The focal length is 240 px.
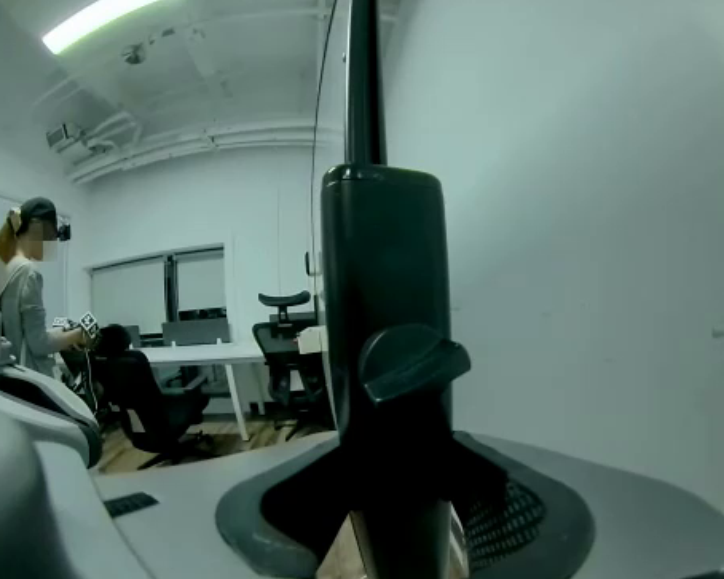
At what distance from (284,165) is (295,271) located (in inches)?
46.72

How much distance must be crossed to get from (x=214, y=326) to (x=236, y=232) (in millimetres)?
993

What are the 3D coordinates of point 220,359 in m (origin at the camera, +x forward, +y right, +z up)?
(1.714, -1.095, -0.514)

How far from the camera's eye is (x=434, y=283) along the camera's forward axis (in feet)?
0.24

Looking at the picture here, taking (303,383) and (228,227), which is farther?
(228,227)

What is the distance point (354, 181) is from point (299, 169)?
2848 millimetres

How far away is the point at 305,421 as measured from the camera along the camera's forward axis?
2039 millimetres

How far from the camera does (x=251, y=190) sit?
8.152 feet

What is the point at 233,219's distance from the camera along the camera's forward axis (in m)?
2.47

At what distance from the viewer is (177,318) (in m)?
2.49

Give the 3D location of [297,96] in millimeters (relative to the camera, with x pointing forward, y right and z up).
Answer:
(2410, -800, 2206)

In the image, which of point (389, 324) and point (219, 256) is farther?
point (219, 256)

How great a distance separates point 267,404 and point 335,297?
8.972ft

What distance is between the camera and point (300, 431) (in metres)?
1.90

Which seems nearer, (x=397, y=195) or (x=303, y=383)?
(x=397, y=195)

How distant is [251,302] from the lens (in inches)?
96.18

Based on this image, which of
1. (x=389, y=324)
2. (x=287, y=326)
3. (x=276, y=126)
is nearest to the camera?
(x=389, y=324)

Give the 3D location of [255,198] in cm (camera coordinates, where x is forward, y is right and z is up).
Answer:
(248.7, -114.5, 97.3)

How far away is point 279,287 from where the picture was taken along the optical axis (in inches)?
97.77

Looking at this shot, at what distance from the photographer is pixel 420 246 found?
0.07 metres

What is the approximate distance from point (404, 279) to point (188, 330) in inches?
115.17

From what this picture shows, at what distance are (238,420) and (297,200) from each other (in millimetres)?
2174

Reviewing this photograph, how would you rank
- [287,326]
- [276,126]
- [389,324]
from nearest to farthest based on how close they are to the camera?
[389,324] → [287,326] → [276,126]
